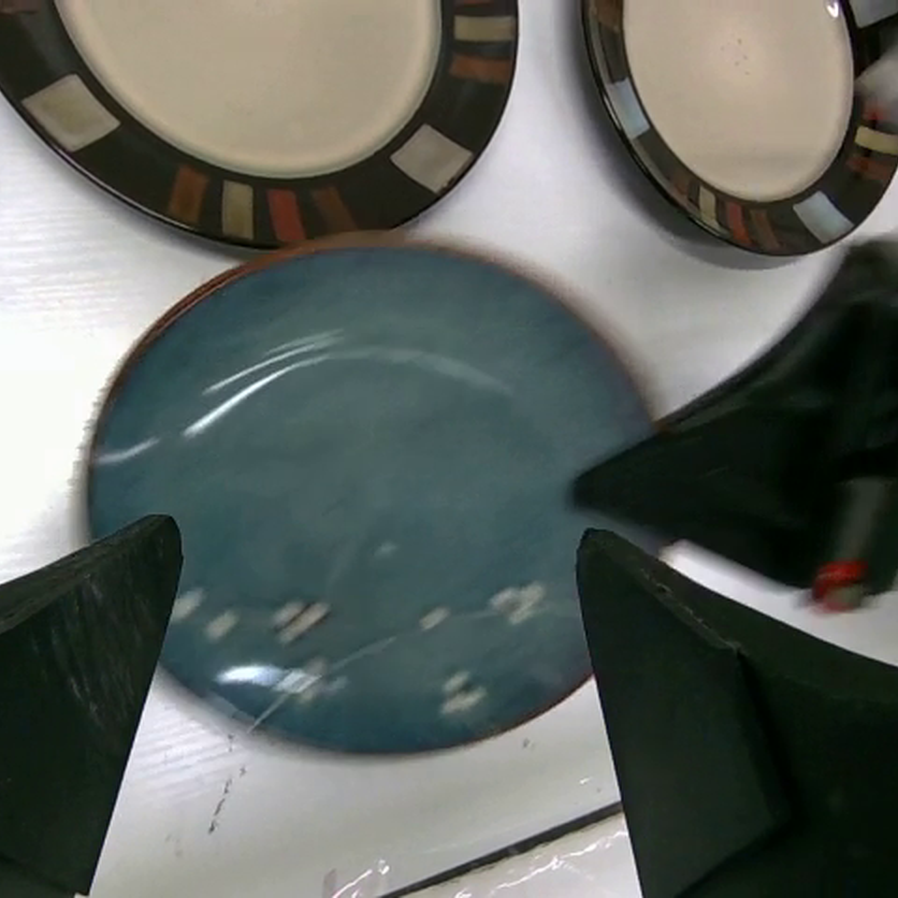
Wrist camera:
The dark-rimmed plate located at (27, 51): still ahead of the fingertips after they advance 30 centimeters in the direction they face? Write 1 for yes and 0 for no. 0
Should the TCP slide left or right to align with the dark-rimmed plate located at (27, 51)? The dark-rimmed plate located at (27, 51)? left.
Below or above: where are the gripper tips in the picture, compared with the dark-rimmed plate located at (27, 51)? In the picture, the gripper tips are below the dark-rimmed plate located at (27, 51).
